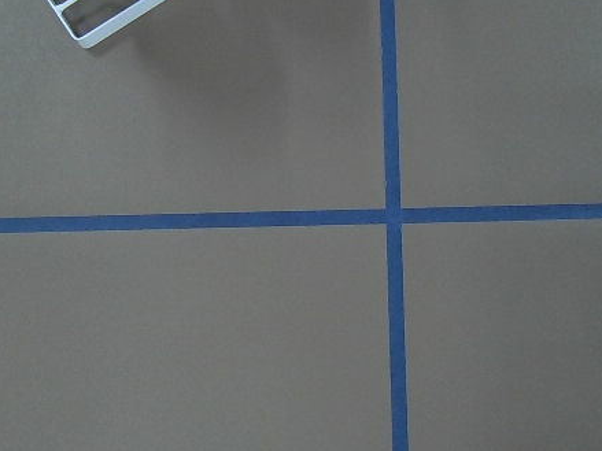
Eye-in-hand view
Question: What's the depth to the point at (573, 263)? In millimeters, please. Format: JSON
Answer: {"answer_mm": 401}

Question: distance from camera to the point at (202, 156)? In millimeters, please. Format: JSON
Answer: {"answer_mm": 427}

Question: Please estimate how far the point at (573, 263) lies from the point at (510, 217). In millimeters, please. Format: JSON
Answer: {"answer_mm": 50}

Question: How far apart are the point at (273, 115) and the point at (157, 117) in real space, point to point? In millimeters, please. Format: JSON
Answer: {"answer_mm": 78}

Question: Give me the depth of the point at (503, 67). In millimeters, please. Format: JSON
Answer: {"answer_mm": 422}

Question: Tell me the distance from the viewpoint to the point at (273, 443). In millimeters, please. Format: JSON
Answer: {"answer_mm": 399}

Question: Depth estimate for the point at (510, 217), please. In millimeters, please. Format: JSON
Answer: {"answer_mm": 407}

